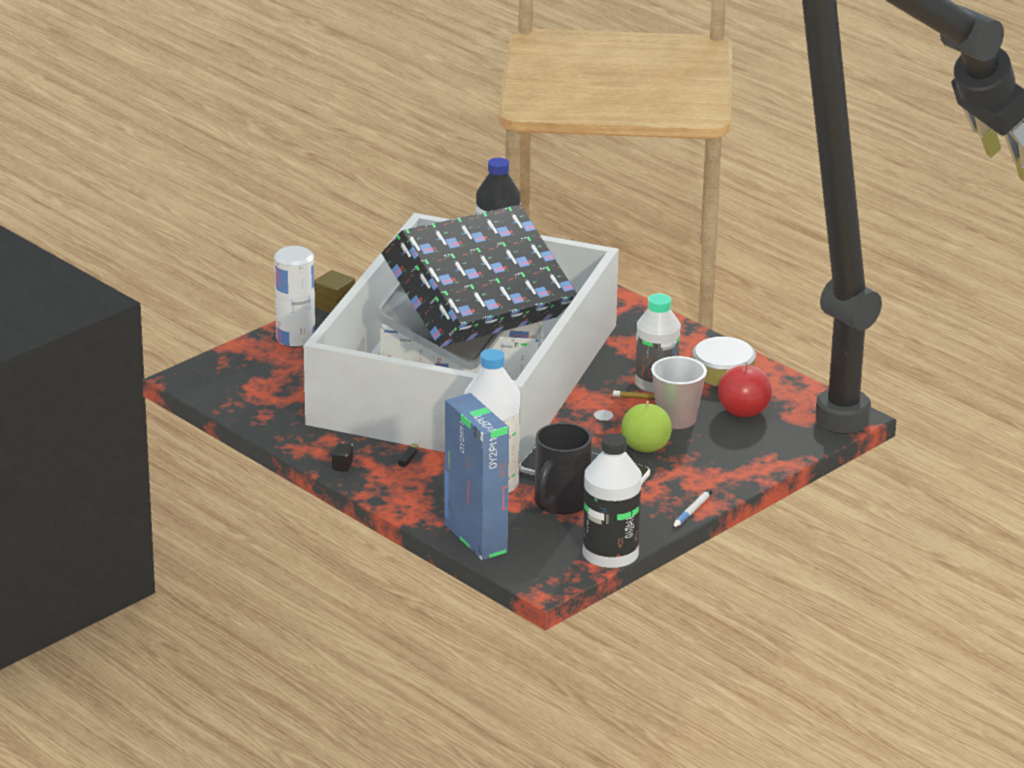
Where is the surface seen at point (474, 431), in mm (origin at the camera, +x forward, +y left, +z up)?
(4002, 45, -58)

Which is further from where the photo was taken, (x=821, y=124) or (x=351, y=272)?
(x=351, y=272)

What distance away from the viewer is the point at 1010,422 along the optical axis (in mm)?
6174

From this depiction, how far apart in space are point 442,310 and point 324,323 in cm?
16.5

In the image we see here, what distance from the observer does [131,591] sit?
18.367ft

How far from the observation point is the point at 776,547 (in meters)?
5.796

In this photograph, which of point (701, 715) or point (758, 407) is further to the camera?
point (701, 715)

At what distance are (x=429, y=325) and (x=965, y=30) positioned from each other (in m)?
0.789

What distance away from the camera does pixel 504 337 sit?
441.1cm

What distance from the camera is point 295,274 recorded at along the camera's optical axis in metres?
4.464

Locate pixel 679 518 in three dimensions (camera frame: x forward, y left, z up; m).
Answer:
(4.148, -0.210, -0.169)

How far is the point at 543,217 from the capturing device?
22.533ft

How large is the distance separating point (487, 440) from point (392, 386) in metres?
0.315

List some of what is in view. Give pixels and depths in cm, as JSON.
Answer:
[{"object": "bottle", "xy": [612, 506], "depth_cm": 402.0}, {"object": "box", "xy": [479, 274], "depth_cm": 435.0}]

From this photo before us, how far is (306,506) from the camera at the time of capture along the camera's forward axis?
589.3 centimetres

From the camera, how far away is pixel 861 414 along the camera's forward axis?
433.4 cm

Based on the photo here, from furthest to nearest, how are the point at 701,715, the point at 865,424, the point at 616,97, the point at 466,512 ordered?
the point at 616,97
the point at 701,715
the point at 865,424
the point at 466,512

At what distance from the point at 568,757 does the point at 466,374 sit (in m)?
1.205
